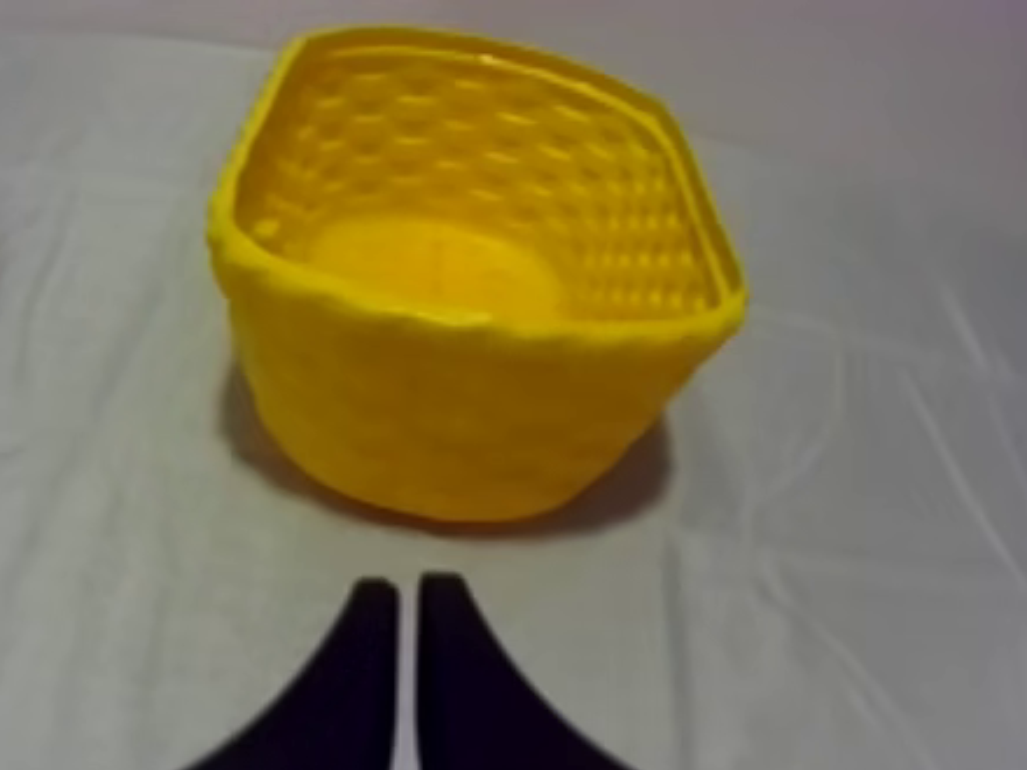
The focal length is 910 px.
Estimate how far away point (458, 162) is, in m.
0.45
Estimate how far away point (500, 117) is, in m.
0.43
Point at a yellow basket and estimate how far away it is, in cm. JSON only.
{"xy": [479, 278], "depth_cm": 44.4}
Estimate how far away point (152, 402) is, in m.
0.35
